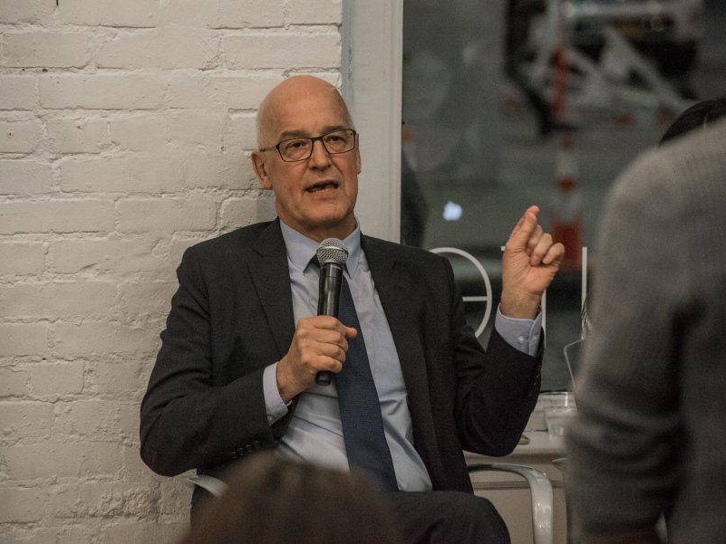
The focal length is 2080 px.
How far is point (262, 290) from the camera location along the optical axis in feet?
15.3

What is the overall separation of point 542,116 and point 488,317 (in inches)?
22.9

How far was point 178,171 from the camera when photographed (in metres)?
5.11

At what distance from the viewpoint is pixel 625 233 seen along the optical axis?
6.52 ft

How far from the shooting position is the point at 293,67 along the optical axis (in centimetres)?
513

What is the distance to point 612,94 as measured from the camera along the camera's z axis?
5.77 meters

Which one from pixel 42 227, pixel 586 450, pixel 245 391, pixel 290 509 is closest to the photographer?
pixel 290 509

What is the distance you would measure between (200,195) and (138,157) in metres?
0.19

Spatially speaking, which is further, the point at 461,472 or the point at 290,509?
the point at 461,472

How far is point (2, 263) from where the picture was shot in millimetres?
5051

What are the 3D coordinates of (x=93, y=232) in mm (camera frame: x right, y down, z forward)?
(-661, -98, 5094)

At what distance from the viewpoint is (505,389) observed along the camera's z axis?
4.54 meters

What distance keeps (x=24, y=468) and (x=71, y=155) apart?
0.79 metres

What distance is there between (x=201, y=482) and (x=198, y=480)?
4 centimetres

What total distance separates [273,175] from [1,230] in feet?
2.28

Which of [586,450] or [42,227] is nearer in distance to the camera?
[586,450]

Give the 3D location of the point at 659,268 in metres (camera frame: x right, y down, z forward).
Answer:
(0.28, 0.00, 1.95)

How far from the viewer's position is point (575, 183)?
5805 millimetres

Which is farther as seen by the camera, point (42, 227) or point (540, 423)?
point (540, 423)

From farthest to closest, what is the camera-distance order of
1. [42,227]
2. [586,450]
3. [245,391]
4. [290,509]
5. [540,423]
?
[540,423] > [42,227] > [245,391] > [586,450] > [290,509]

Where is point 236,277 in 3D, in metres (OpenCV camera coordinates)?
(-0.29, 0.01, 4.71)

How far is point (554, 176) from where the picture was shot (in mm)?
5781

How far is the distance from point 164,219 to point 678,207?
10.8 feet
